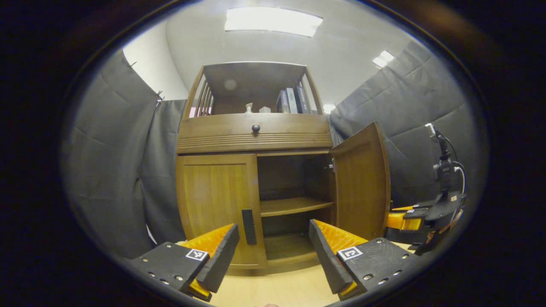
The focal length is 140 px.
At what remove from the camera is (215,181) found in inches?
15.43

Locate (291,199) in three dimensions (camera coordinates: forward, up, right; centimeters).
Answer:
(66.5, -25.4, 9.8)

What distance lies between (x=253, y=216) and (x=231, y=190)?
0.379 feet

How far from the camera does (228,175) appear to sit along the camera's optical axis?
1.326 feet

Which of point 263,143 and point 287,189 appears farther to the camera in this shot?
point 287,189

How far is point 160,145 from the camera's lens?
2.713ft

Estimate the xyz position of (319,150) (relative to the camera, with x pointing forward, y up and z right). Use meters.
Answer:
(0.484, 0.023, 0.177)

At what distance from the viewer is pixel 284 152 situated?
18.30 inches

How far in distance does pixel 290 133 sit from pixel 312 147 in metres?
0.094

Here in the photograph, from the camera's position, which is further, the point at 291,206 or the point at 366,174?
the point at 291,206

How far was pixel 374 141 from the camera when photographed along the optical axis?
0.902ft

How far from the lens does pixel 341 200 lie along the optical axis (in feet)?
1.324

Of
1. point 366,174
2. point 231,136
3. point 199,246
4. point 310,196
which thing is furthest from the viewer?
point 310,196

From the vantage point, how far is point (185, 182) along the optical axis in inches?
14.51

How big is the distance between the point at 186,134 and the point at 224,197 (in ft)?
0.923

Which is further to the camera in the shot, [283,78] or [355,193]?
[283,78]

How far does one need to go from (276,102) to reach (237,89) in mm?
302

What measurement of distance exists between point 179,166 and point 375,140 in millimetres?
582

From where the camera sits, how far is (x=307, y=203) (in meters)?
0.511

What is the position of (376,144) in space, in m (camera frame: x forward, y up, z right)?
(0.268, 0.033, 0.262)

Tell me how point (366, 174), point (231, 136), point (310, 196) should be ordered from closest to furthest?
point (366, 174) → point (231, 136) → point (310, 196)

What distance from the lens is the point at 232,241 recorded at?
10.9 cm

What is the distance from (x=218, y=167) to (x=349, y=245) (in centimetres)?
40.4
